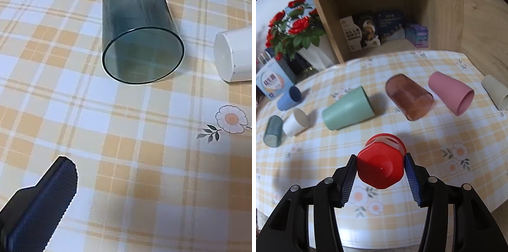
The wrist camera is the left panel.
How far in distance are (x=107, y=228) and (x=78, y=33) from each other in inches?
7.78

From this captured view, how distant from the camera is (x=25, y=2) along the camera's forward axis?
1.038 ft

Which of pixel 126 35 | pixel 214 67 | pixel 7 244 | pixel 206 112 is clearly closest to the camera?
pixel 7 244

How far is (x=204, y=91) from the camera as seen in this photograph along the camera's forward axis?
0.270 m

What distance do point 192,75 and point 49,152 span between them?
0.155 metres

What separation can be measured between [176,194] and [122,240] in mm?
57

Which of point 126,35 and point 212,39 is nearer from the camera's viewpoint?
point 126,35

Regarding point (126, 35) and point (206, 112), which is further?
point (206, 112)

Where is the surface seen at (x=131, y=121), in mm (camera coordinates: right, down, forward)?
(5, -4, 252)

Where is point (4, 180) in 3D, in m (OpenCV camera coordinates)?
(-0.101, 0.047, 0.220)

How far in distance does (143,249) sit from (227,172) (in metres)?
0.096

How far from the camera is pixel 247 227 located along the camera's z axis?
210mm

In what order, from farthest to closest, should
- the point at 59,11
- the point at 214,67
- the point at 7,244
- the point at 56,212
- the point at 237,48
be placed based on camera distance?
the point at 59,11 → the point at 214,67 → the point at 237,48 → the point at 56,212 → the point at 7,244

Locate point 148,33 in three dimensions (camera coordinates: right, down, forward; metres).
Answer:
(0.016, -0.071, 0.215)

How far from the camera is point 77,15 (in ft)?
1.010

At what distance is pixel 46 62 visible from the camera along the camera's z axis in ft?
0.905

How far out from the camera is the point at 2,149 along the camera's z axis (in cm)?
23.2

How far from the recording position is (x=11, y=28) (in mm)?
295

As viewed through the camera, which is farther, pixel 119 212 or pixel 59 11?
pixel 59 11

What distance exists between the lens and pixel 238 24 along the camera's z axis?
1.051 ft

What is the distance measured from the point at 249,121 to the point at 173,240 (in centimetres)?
13.3

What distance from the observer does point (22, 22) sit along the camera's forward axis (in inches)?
11.79

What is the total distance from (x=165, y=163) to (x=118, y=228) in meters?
0.066
